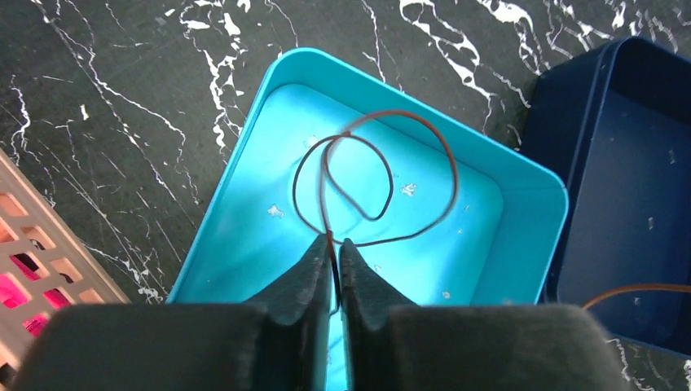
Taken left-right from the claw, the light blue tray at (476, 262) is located 0.100 m to the right.
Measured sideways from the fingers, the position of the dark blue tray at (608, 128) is 0.217 m to the right.
